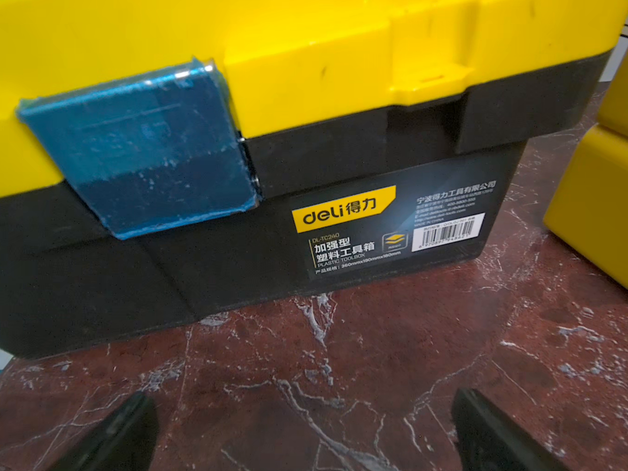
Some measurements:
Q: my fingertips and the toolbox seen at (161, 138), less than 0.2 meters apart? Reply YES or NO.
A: YES
